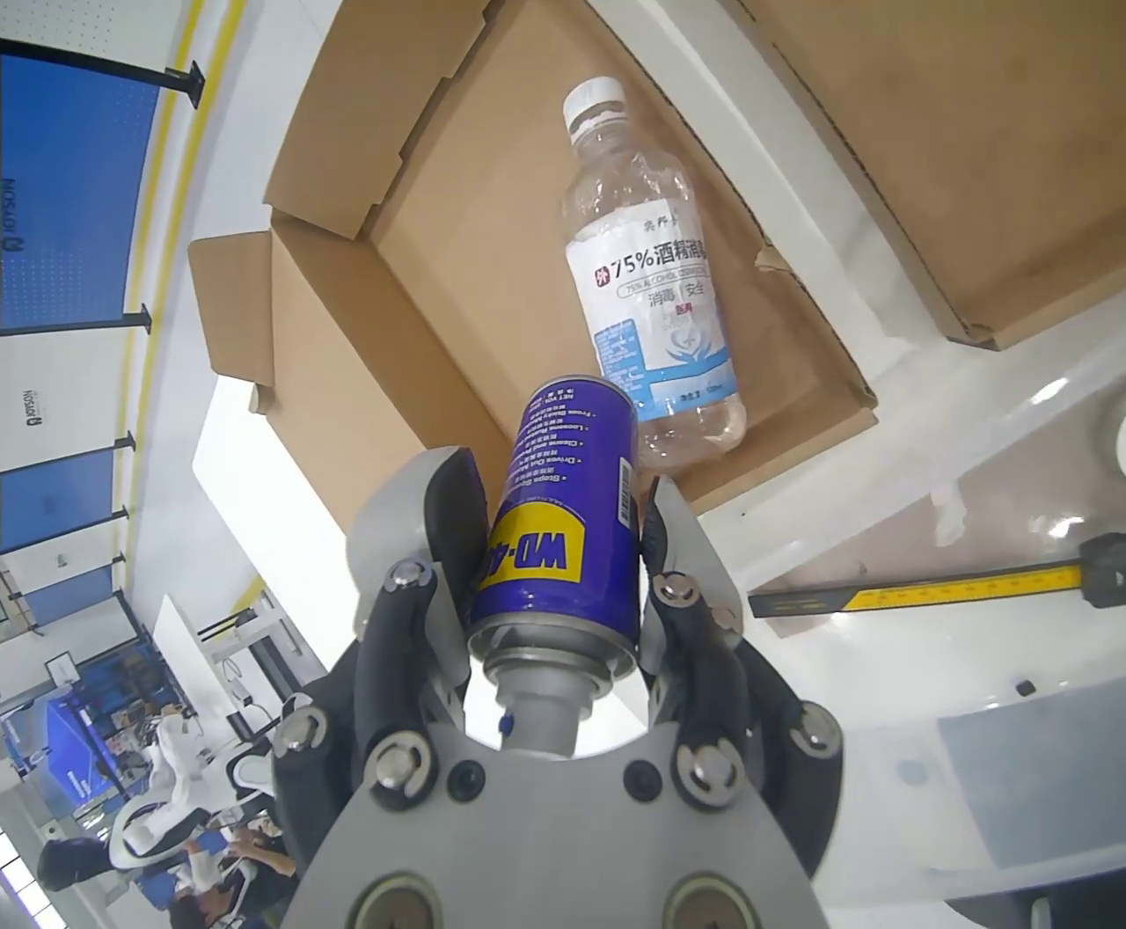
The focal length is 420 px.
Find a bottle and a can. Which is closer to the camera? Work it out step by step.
Bottle: pixel (647, 264), depth ≈ 17.8 cm
Can: pixel (573, 420), depth ≈ 13.5 cm
Comparison: 13.5 < 17.8
Closer: can
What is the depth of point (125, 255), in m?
2.065
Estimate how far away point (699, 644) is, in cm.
8.0
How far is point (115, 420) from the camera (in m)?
3.142
